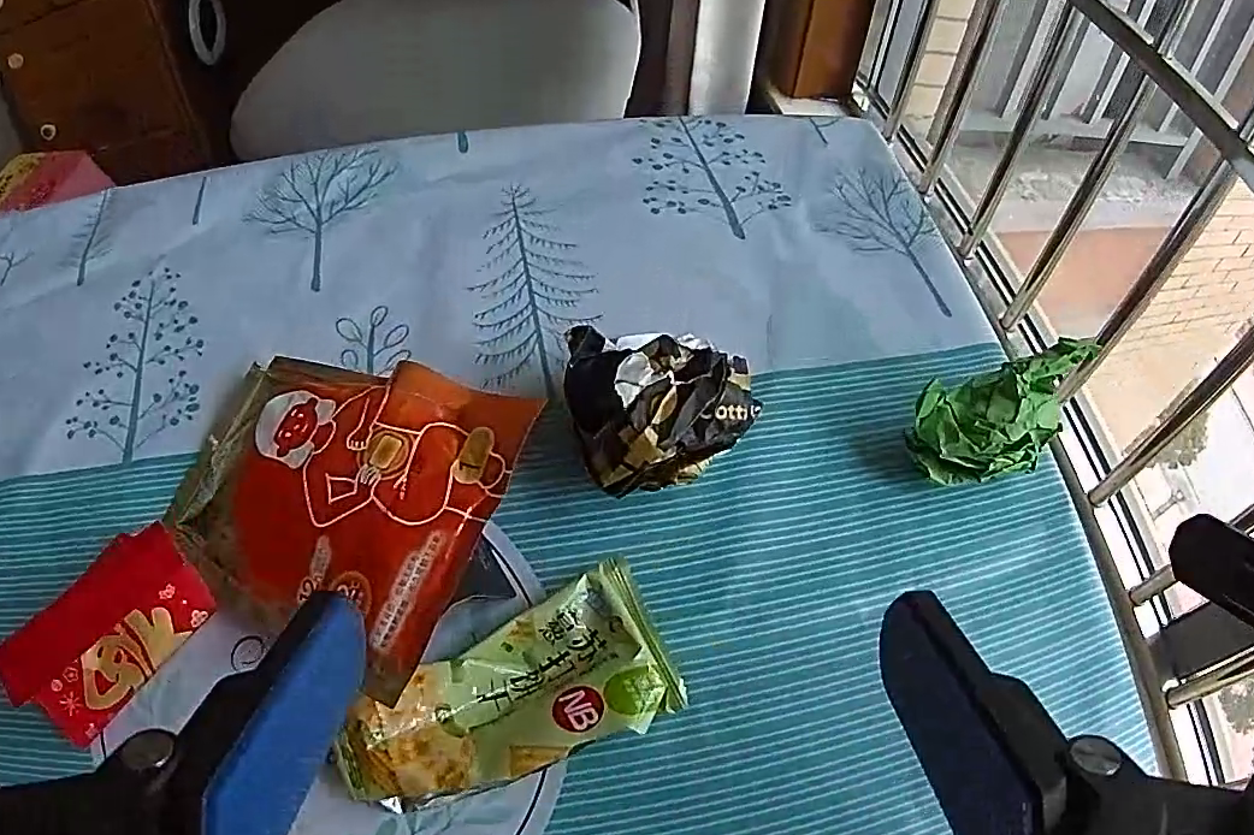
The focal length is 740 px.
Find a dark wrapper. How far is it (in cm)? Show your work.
Position in the image: (652, 401)
Opposite edges: (569, 407), (748, 425)
Size in the image = sqrt((748 - 569)**2 + (425 - 407)**2) = 180 px
Actual size ~ 6.7 cm
Distance = focal length * actual size / size in the image = 740 * 6.7 / 180 = 27.5 cm
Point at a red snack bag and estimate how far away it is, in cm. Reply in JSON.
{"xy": [345, 483], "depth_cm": 25.4}
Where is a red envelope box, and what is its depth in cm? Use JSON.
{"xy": [151, 623], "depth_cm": 23.4}
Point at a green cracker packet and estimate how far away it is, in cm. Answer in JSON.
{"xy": [579, 668], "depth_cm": 24.8}
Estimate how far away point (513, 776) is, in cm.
21.5
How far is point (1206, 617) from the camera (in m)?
0.504
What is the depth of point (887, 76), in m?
0.956
